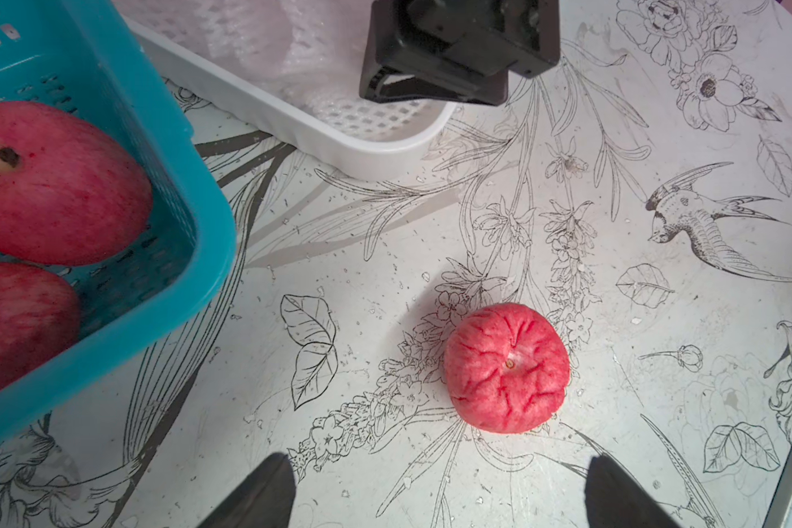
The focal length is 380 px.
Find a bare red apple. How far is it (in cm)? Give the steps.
Position in the image: (40, 187)
Opposite edges: (16, 256), (64, 112)
Span in the image = √((64 − 16)² + (256 − 112)²) = 152 px
True span ≈ 6.7 cm
Depth = focal length × true span ÷ span in the image = 380 × 6.7 ÷ 152 = 16.8 cm
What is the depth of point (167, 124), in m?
0.151
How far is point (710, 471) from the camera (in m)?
0.269
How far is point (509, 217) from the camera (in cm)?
28.9
